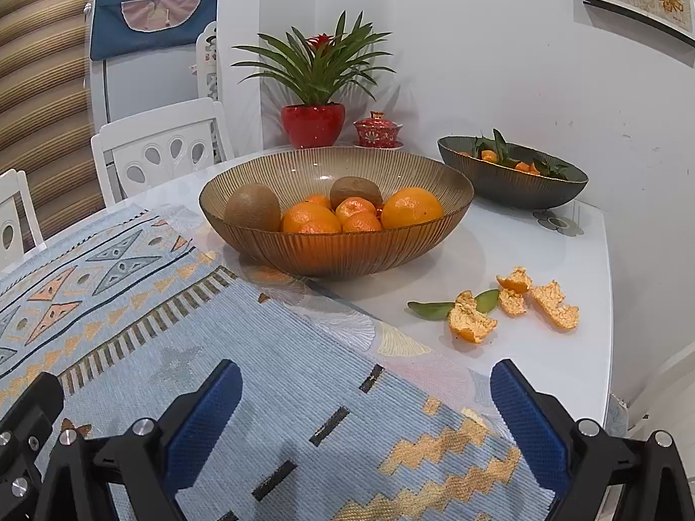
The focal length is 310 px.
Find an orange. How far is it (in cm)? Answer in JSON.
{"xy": [413, 206], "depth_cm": 26.3}
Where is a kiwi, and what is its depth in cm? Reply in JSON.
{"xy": [253, 206], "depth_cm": 24.3}
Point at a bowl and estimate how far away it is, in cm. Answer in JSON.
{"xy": [505, 185], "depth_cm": 38.2}
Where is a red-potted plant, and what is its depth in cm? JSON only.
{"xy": [318, 67], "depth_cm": 56.2}
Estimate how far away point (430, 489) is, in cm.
11.5
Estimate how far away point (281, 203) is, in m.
0.368
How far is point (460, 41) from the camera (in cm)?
50.1
